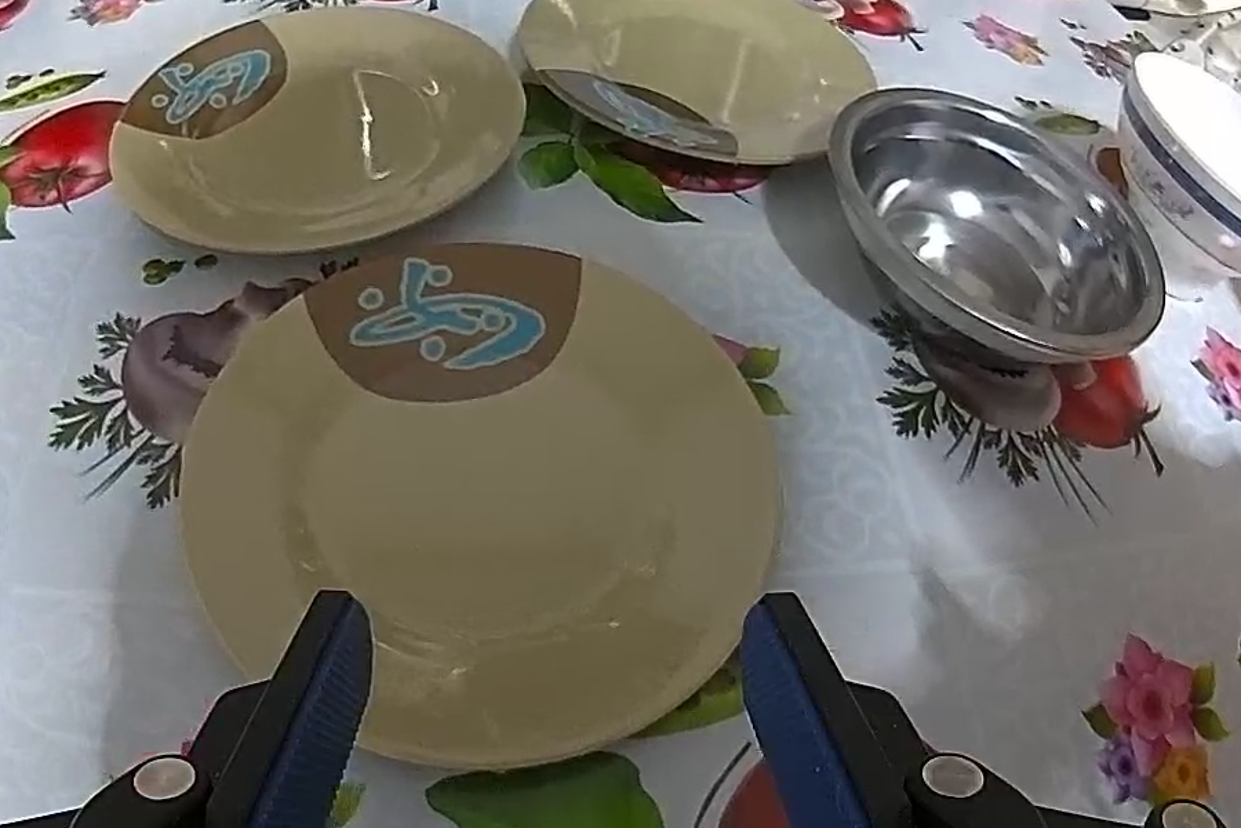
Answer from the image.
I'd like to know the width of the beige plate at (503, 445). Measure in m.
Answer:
~0.148m
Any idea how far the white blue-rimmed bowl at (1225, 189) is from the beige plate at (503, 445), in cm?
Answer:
~26.8cm
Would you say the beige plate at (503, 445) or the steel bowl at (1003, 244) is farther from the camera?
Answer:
the steel bowl
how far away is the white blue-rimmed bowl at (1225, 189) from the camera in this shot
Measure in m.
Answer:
~0.225m
